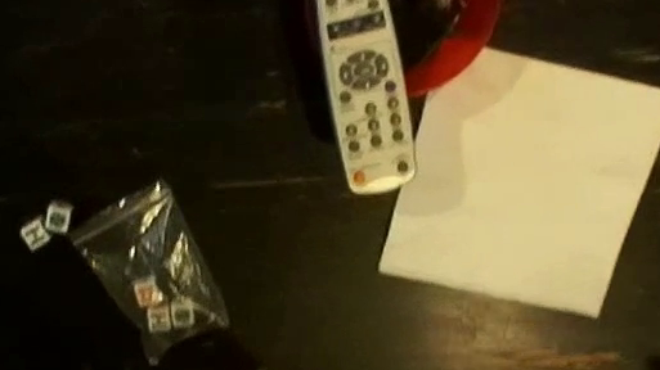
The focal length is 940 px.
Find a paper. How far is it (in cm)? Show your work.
Position in the image: (539, 141)
Opposite edges: (495, 296), (560, 65)
Span in pixels = √((560 − 495)² + (296 − 65)²) = 240 px
Real span ≈ 16.8 cm
Depth = focal length × real span / span in pixels = 940 × 16.8 / 240 = 65.8 cm
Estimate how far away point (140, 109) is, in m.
0.653
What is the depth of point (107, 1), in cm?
63.0
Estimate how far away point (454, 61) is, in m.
0.594
